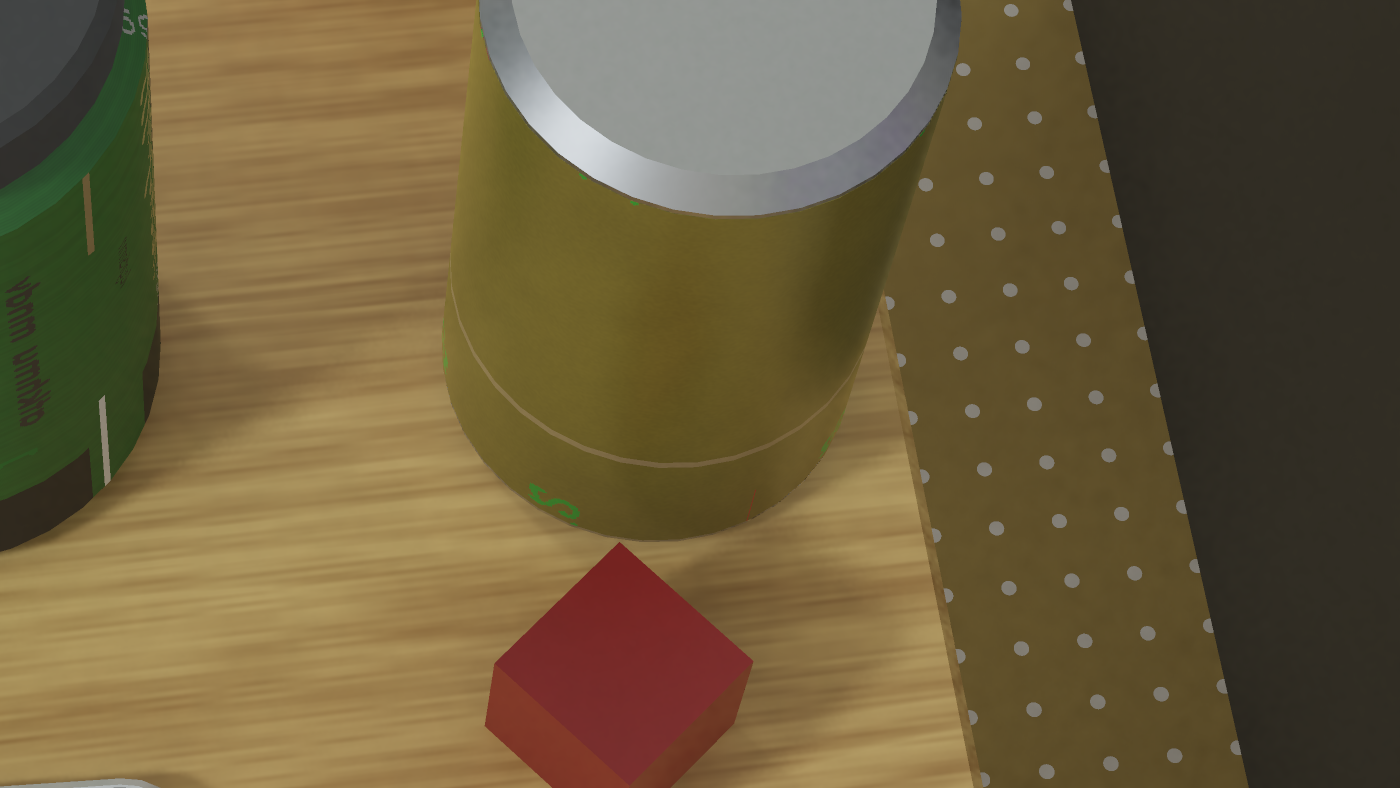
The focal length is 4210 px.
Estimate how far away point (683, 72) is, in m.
0.562
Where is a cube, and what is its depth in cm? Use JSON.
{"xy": [617, 683], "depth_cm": 62.6}
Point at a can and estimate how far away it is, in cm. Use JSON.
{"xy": [678, 243], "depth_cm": 56.6}
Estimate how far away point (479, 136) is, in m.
0.586
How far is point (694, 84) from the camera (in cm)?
56.1
